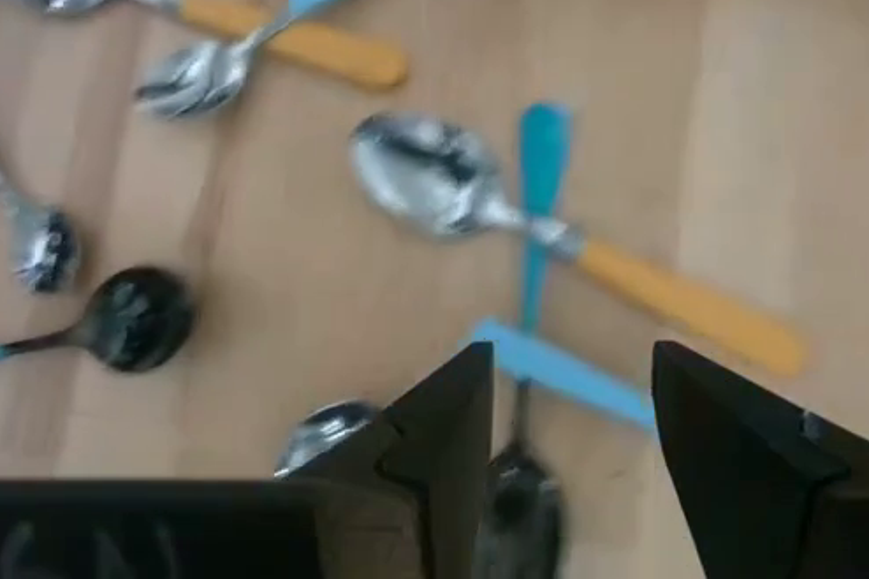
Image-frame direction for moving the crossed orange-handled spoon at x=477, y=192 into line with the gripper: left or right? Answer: right
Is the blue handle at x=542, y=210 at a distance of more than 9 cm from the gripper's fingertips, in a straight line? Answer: yep
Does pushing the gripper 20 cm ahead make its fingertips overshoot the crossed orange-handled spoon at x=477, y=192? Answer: yep
